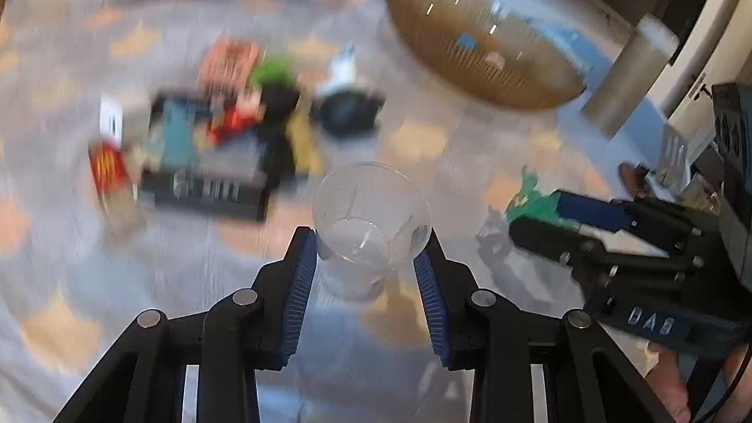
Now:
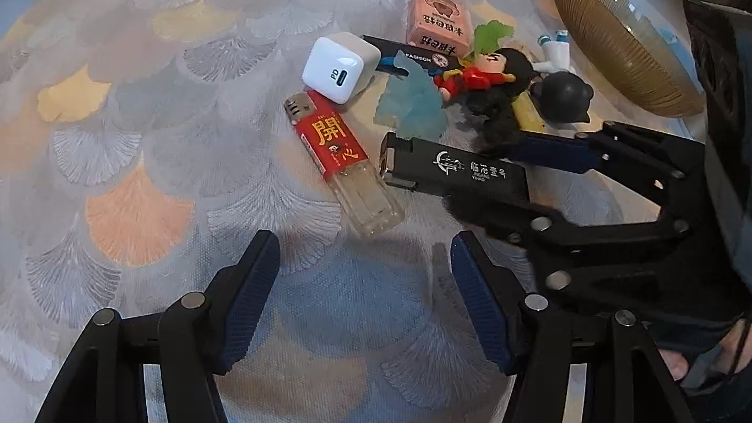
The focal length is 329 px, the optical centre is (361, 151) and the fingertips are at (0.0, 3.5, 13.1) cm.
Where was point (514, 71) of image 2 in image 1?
[267, 100]
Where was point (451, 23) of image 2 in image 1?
[234, 68]
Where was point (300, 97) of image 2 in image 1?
[95, 145]
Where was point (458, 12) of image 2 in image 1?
[247, 56]
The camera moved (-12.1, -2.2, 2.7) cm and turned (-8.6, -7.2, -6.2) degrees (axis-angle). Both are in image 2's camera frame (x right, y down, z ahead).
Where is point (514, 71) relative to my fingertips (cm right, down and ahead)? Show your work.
Match in image 1: (267, 100)
Lens distortion: too large to triangulate
Depth ≈ 17.3 cm
Right of the camera ≈ 8.9 cm
Down from the camera ≈ -4.7 cm
Offset = (right, down, depth) − fingertips = (8.9, -4.7, 17.3) − (0.0, 3.5, 13.1) = (8.9, -8.2, 4.2) cm
Between the fingers? no
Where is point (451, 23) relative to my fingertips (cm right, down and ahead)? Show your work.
Match in image 1: (234, 68)
Lens distortion: too large to triangulate
Depth ≈ 20.7 cm
Right of the camera ≈ 6.2 cm
Down from the camera ≈ -8.8 cm
Offset = (right, down, depth) − fingertips = (6.2, -8.8, 20.7) − (0.0, 3.5, 13.1) = (6.2, -12.3, 7.6) cm
Between the fingers? no
